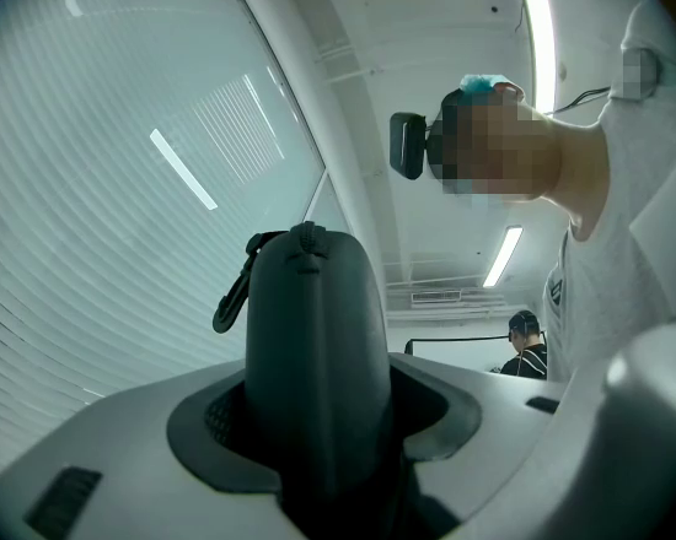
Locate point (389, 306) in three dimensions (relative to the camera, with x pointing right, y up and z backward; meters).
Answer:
(1.049, -0.745, -3.715)

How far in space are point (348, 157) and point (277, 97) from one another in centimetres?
109.8

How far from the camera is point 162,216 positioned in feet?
0.870

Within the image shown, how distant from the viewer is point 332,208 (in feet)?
3.602

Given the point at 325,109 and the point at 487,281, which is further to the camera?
the point at 487,281

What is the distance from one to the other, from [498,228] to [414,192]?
1431 millimetres

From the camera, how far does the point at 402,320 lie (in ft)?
11.900

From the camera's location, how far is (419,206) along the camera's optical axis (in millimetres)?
2221

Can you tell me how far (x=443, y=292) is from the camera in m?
3.031

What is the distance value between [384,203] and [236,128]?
213.4cm

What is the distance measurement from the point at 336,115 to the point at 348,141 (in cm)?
34.5

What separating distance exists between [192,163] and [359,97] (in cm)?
180.1

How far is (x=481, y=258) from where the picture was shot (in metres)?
2.707

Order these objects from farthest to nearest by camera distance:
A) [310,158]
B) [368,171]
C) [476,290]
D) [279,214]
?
[476,290]
[368,171]
[310,158]
[279,214]

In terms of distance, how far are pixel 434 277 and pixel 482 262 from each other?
0.909m

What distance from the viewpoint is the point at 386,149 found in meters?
1.679

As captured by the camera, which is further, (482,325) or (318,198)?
(482,325)

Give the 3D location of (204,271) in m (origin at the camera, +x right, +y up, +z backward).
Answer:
(-0.299, -0.005, -0.358)

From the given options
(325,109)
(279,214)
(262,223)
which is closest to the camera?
(262,223)

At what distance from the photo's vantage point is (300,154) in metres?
0.771

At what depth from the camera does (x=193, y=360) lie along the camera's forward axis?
0.310 m

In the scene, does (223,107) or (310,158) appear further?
(310,158)

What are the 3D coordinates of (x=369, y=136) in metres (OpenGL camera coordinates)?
(0.340, 1.384, -1.667)
